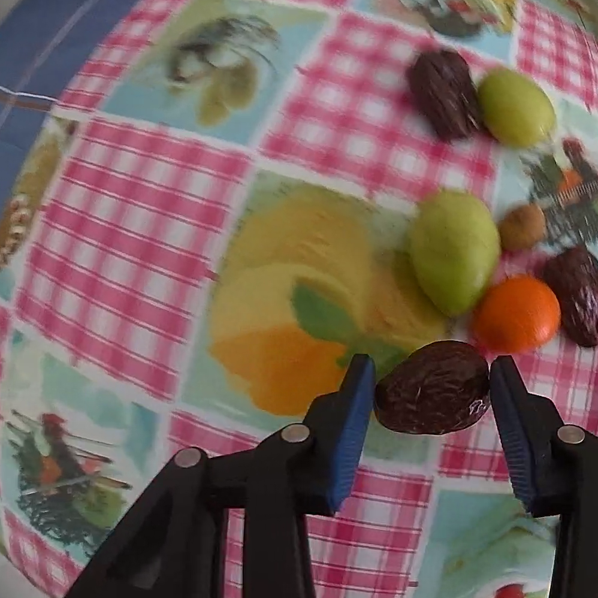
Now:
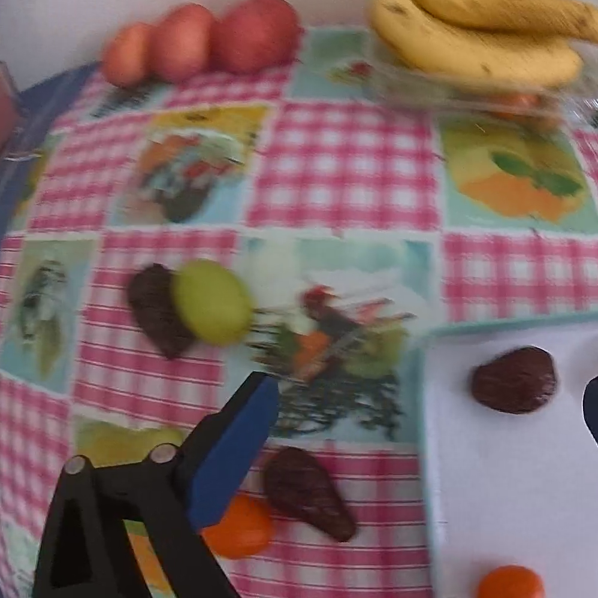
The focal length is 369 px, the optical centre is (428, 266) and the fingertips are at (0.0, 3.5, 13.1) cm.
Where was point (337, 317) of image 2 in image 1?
[587, 167]
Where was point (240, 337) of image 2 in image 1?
[520, 148]
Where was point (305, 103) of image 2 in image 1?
[541, 7]
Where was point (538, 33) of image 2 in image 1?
out of view
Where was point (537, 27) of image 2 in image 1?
out of view
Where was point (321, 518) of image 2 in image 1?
[587, 319]
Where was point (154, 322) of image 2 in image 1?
[453, 100]
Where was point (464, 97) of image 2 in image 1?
out of view
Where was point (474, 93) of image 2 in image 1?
out of view
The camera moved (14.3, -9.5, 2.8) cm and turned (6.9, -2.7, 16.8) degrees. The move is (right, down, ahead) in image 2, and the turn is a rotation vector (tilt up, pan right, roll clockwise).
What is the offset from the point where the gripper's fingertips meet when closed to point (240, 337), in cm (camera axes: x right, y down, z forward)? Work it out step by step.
Match in image 1: (520, 148)
Lens distortion: too large to triangulate
Depth ≈ 16.5 cm
Right of the camera ≈ -9.4 cm
Down from the camera ≈ 3.5 cm
From the fingertips = (right, down, depth) - fingertips = (-9.4, 3.5, 16.5) - (0.0, 3.5, 13.1) = (-9.4, 0.0, 3.4) cm
Between the fingers? no
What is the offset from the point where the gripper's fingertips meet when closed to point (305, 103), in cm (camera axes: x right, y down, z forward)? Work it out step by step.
Match in image 1: (541, 7)
Lens distortion: too large to triangulate
Depth ≈ 25.5 cm
Right of the camera ≈ -9.5 cm
Down from the camera ≈ -12.6 cm
From the fingertips = (right, down, depth) - fingertips = (-9.5, -12.6, 25.5) - (0.0, 3.5, 13.1) = (-9.5, -16.1, 12.4) cm
Between the fingers? no
